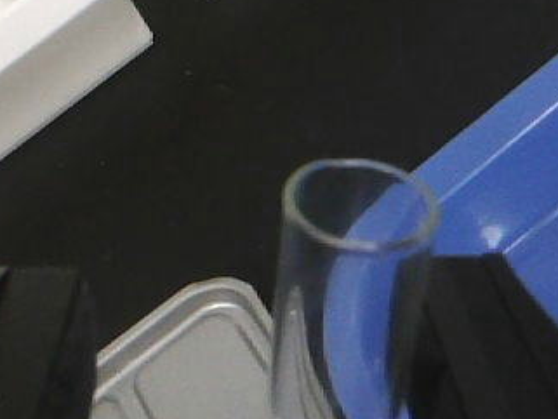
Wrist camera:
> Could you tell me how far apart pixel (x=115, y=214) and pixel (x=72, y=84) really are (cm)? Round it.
6
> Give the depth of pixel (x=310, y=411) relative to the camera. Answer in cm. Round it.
11
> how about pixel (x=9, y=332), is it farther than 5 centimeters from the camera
yes
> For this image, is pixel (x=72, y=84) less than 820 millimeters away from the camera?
yes
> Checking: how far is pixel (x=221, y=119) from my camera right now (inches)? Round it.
13
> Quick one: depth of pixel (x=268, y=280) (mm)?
285
